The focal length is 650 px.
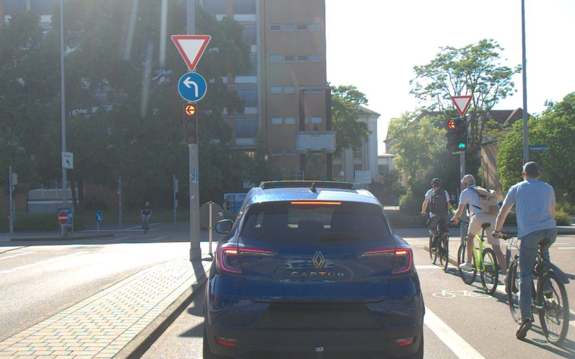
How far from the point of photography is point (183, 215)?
51.0m

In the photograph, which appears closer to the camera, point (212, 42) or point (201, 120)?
point (212, 42)

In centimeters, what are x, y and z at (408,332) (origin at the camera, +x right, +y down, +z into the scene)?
(91, 110, 487)

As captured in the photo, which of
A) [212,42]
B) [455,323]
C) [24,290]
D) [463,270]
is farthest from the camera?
[212,42]

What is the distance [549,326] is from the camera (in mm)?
6944

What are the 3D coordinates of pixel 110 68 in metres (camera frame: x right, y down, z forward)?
(-13.28, -7.94, 49.69)

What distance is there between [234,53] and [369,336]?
5266cm

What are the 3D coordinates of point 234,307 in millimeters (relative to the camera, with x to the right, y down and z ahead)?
(-391, 910, 4856)

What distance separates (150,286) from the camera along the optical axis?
9.82m

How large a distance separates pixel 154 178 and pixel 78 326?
45.0m

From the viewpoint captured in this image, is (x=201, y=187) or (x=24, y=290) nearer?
(x=24, y=290)

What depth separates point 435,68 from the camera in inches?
2798

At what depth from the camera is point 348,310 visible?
4.86 metres

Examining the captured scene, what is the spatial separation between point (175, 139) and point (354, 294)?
5048cm

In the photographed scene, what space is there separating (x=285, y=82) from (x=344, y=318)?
76031 mm

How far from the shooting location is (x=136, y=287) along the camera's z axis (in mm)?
9804

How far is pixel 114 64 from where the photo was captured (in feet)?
164

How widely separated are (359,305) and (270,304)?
2.21 feet

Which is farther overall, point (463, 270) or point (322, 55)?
point (322, 55)

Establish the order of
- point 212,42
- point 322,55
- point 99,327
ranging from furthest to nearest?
point 322,55 > point 212,42 > point 99,327

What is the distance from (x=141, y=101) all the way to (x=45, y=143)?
8955 millimetres

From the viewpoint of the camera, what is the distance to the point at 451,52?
66.3 metres

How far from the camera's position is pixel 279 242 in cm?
491
